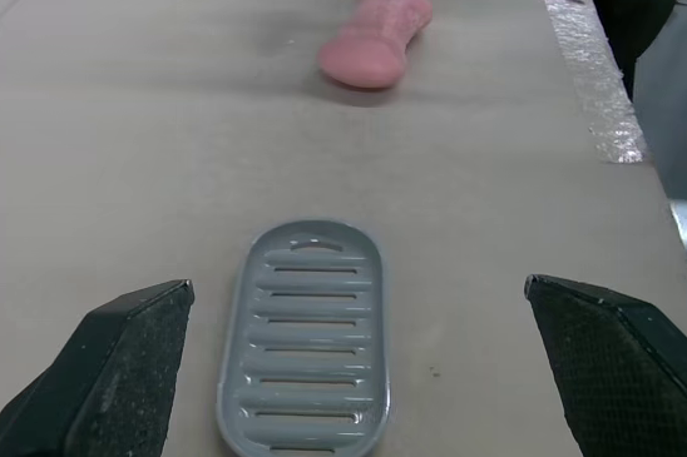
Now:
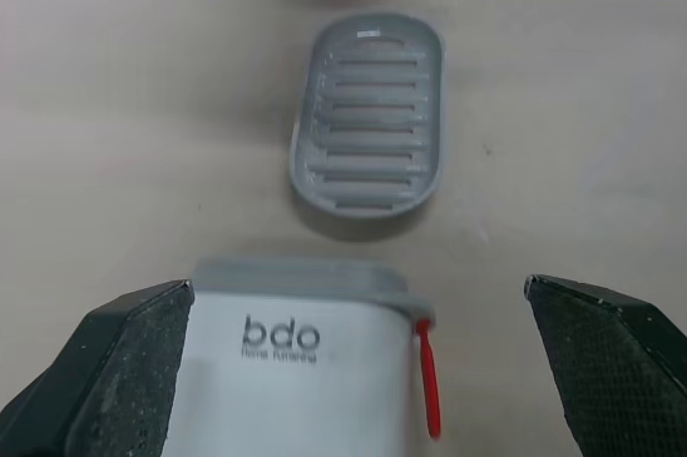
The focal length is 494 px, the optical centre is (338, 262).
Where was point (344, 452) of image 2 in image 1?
out of view
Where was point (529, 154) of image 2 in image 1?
[480, 379]
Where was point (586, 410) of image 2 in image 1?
on the gripper
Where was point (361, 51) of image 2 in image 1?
[298, 258]
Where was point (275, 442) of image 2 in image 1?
out of view
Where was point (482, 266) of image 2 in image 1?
out of view
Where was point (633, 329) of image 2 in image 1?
on the gripper
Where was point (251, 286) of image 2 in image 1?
out of view
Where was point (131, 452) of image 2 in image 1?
on the gripper
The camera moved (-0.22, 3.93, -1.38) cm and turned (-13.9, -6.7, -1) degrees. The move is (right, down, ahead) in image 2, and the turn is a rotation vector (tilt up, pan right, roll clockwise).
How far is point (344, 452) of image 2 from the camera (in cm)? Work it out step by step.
Same point in image 1: out of view, so can't triangulate
Estimated depth: about 11.0 cm
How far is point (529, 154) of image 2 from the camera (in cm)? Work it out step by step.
Same point in image 1: (480, 379)
Lens distortion: small
With the camera's turn undone = (480, 379) rotated by (13.9, 6.7, 1) degrees = (539, 262)
Shift in y = 262 - 154 = 108 px
Pixels from centre = 262 - 262 = 0 px
Depth = (focal length * move down - pixels from centre * move ahead) / shift = (494 * 3.93 - 0 * (-1.38)) / 108 = (1941.42 - 0) / 108 = 1941.42 / 108 = 18.0 cm
